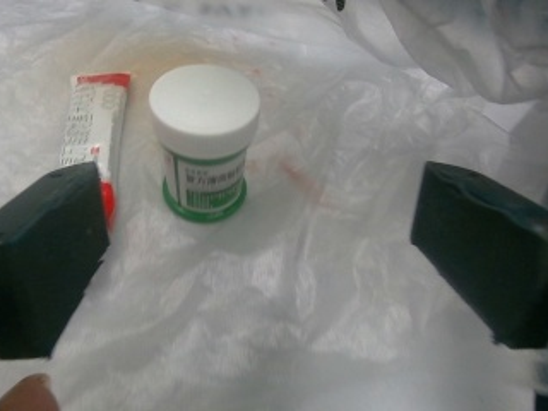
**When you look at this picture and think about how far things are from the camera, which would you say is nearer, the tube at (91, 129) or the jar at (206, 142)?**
Looking at the tube at (91, 129) and the jar at (206, 142), the camera sits closer to the jar.

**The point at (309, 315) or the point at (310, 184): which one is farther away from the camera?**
For the point at (309, 315) versus the point at (310, 184), the deeper object is the point at (310, 184).

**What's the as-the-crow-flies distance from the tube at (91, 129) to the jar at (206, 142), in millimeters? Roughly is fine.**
Taking depth into account, the tube at (91, 129) and the jar at (206, 142) are 81 millimeters apart.

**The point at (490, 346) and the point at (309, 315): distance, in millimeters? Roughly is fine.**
Taking depth into account, the point at (490, 346) and the point at (309, 315) are 72 millimeters apart.

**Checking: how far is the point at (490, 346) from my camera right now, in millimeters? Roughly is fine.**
The camera is separated from the point at (490, 346) by 151 millimeters.

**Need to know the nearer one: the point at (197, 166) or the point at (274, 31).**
Of the point at (197, 166) and the point at (274, 31), the shallower in depth is the point at (197, 166).

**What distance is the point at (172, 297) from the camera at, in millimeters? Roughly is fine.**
The point at (172, 297) lies at roughly 140 millimeters from the camera.

